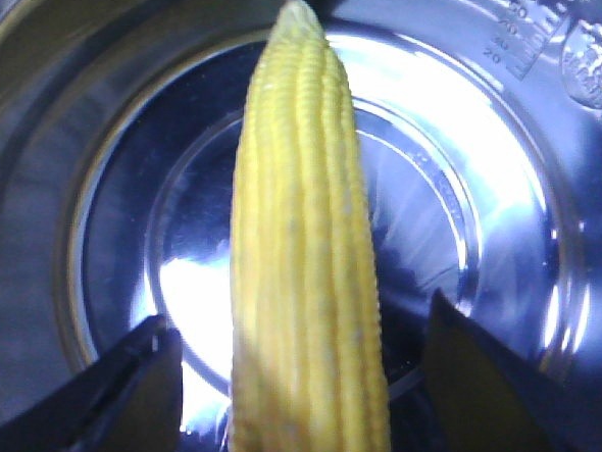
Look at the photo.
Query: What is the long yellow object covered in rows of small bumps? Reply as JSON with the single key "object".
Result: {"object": "corn cob"}
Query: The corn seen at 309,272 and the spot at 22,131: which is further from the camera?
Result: spot at 22,131
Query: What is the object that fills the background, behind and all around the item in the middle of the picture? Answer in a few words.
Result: a shiny metal bowl or pot
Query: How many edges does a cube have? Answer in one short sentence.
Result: A cube has twelve edges.
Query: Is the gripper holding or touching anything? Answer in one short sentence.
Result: The gripper does not appear to be holding anything, as its dark fingers look open with a gap on each side of the yellow object between them.
